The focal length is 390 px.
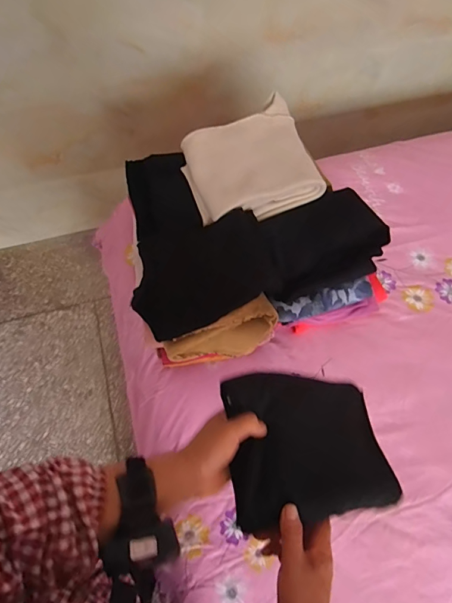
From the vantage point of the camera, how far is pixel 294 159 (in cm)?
75.7

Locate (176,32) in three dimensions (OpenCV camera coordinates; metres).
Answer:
(-0.121, -0.658, 0.946)

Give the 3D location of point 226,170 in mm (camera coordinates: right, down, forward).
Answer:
(0, -248, 729)

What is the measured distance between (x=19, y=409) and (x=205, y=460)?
1.068 meters

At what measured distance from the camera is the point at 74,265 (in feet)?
4.770

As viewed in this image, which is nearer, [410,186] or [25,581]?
[25,581]

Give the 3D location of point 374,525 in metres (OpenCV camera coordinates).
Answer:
(0.271, 0.409, 0.709)

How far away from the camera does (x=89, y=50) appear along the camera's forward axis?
3.142 ft

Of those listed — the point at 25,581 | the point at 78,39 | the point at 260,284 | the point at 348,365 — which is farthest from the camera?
the point at 78,39

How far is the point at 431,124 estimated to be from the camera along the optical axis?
141.6 cm

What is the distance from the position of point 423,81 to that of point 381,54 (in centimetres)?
22.6

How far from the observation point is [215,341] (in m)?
0.711

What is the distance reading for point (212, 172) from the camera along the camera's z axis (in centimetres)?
73.0

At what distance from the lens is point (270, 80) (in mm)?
1118

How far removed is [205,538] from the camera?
0.699 m

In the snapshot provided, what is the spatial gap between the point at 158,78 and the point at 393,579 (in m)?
1.242

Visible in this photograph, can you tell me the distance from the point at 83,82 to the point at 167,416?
2.906ft

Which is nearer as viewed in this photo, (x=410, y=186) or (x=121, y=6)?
(x=121, y=6)

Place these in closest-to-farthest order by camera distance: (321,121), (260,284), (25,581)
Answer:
(25,581), (260,284), (321,121)

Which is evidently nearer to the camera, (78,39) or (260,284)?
(260,284)

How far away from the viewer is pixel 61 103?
1.065 metres

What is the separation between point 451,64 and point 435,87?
0.086m

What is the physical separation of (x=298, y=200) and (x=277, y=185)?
0.059 meters
